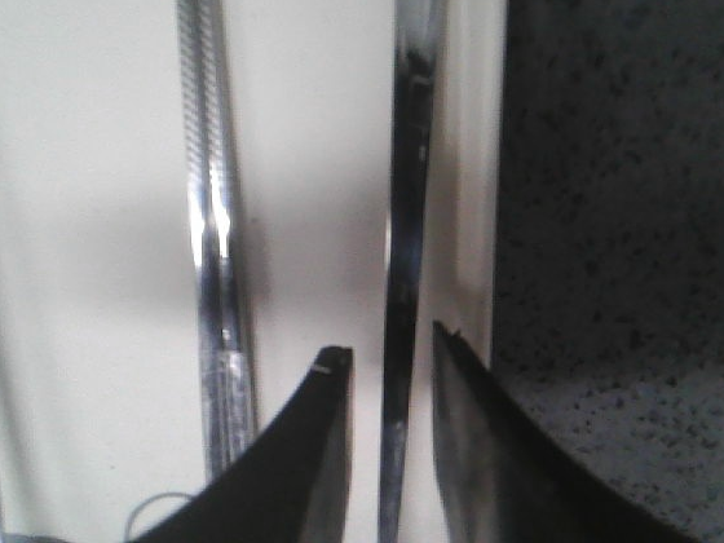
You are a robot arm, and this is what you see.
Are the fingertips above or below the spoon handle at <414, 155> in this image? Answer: Below.
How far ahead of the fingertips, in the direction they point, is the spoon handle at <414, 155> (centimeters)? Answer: 2.8 cm.
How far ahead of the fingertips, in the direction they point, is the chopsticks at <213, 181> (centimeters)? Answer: 2.8 cm.
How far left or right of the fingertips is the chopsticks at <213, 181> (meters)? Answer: 0.038 m to the left.
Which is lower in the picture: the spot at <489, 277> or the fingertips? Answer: The fingertips.
